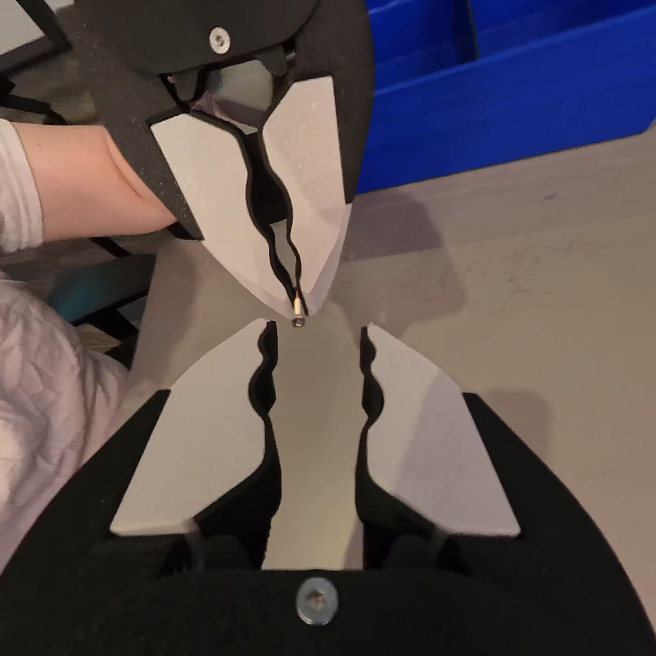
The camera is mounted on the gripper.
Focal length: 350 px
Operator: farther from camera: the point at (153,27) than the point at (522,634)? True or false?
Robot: True
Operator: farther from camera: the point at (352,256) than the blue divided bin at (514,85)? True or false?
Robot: True
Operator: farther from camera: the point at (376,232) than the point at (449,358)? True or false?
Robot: True
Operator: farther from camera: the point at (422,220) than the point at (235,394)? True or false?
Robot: True
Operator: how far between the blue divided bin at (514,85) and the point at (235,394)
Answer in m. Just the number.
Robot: 0.299
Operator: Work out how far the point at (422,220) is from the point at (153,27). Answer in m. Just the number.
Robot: 0.266
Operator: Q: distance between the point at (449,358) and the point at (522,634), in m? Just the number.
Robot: 0.244
